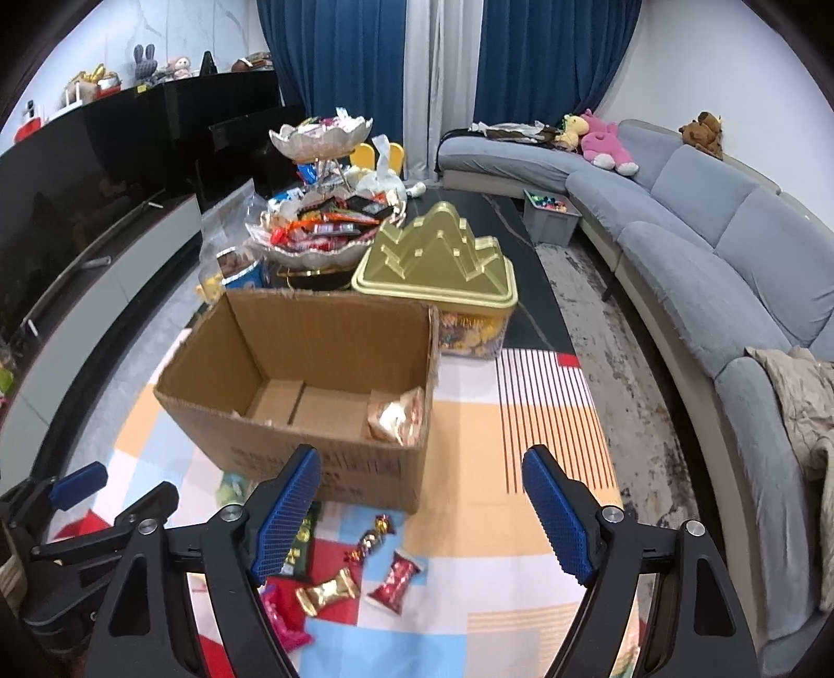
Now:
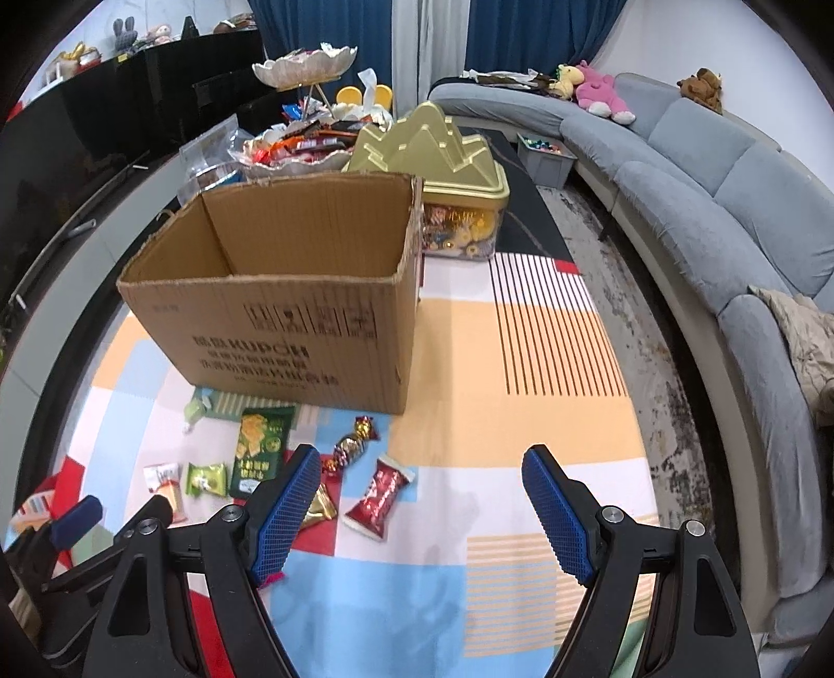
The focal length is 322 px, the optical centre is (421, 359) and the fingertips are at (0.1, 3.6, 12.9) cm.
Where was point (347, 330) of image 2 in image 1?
[376, 470]
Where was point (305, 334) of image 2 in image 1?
[339, 467]
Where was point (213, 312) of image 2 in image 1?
[254, 440]
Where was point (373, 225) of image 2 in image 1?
[392, 343]
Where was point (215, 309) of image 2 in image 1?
[256, 441]
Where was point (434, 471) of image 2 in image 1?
[443, 560]
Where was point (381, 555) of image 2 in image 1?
[396, 626]
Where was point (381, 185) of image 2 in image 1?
[400, 311]
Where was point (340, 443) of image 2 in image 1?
[362, 538]
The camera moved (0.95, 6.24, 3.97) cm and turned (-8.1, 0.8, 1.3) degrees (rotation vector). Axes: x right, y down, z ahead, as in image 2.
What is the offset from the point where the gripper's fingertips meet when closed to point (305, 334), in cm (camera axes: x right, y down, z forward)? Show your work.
Same point in image 1: (339, 467)
Lens distortion: too large to triangulate
Depth ≈ 18.1 cm
Right of the camera ≈ -6.9 cm
Down from the camera ≈ -1.5 cm
From the fingertips = (right, down, depth) - fingertips = (-6.9, -1.5, 18.1) - (0.1, 3.6, 12.9) = (-7.0, -5.1, 5.2) cm
Between the fingers? no
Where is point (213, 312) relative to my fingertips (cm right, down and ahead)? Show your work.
Same point in image 1: (254, 440)
Lens distortion: too large to triangulate
Depth ≈ 17.1 cm
Right of the camera ≈ -13.1 cm
Down from the camera ≈ -2.9 cm
From the fingertips = (right, down, depth) - fingertips = (-13.1, -2.9, 17.1) - (0.1, 3.6, 12.9) = (-13.2, -6.5, 4.2) cm
Between the fingers? no
